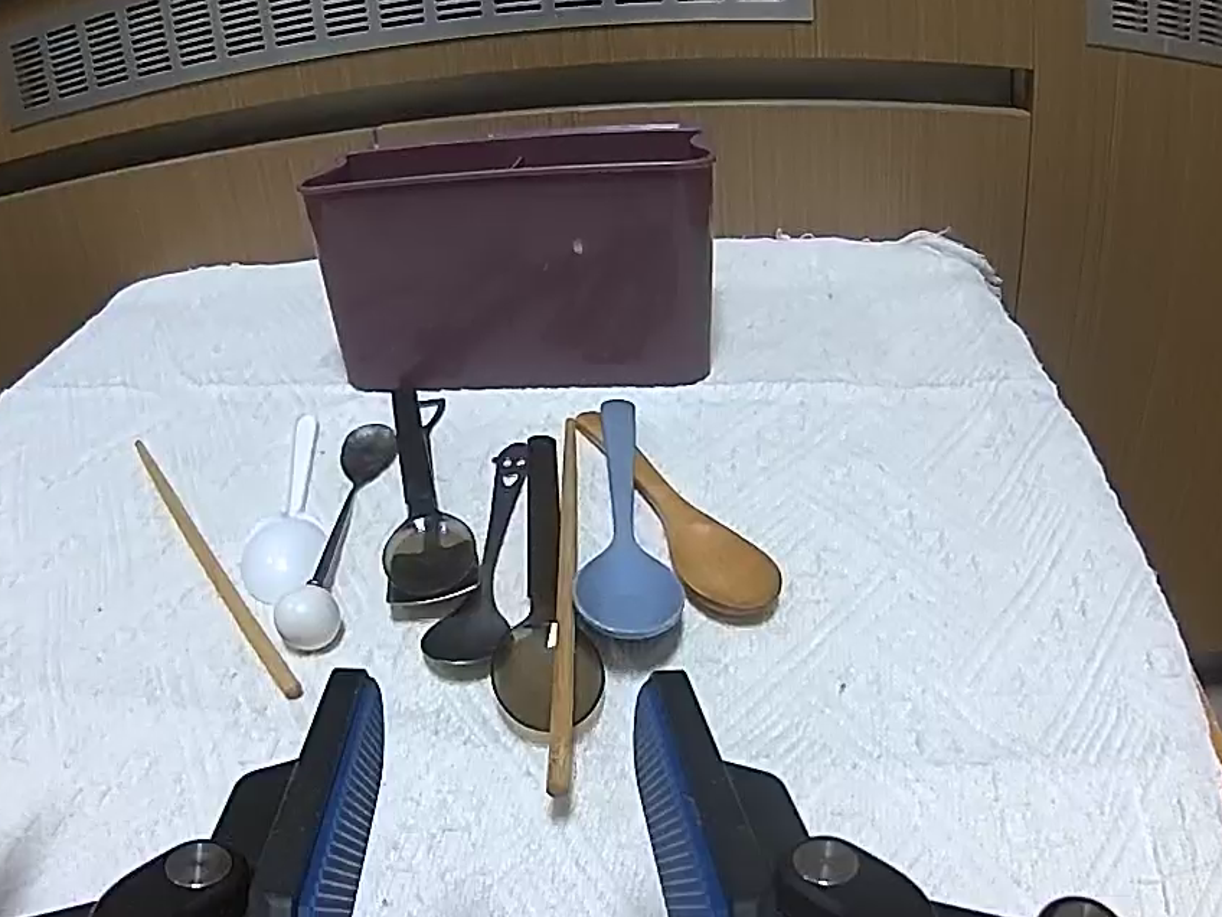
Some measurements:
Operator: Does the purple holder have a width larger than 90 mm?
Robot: Yes
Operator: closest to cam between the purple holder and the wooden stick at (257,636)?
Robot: The wooden stick
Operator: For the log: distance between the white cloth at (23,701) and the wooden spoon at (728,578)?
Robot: Around 245 mm
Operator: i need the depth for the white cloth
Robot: Around 272 mm
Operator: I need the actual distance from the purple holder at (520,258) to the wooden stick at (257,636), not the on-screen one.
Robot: Around 199 mm
